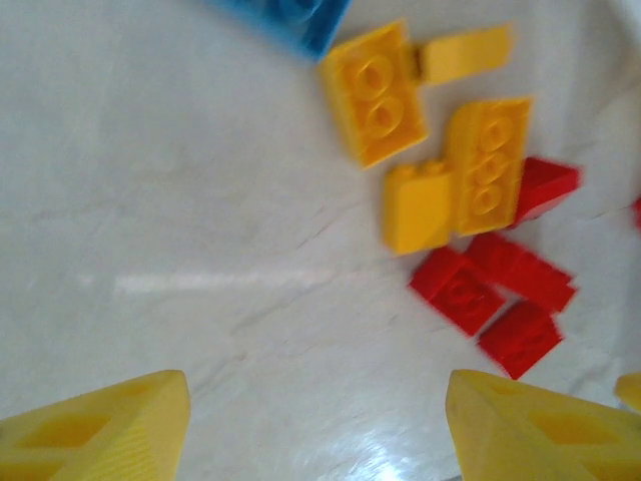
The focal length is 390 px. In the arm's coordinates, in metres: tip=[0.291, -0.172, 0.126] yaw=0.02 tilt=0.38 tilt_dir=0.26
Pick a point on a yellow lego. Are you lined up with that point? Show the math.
Yellow lego: pixel (366, 72)
Going straight down, the gripper lands at: (235, 243)
Offset right in the picture ≈ 0.051 m
Offset up in the picture ≈ 0.073 m
Picture right, in the arm's axes = (cos(yaw), sin(yaw)) = (cos(0.02), sin(0.02)) = (1.000, 0.020)
Picture up, in the arm's axes = (-sin(yaw), cos(yaw)) = (-0.020, 1.000)
Move = offset right × picture right + offset up × picture up = 0.051 × (1.000, 0.020) + 0.073 × (-0.020, 1.000) = (0.050, 0.074) m
New position = tip + move = (0.291, -0.172) + (0.050, 0.074) = (0.341, -0.098) m
Length of the move = √(0.050² + 0.074²) = 0.089 m
Lined up (within 0.02 m)? 0.089 ≥ 0.02, so no
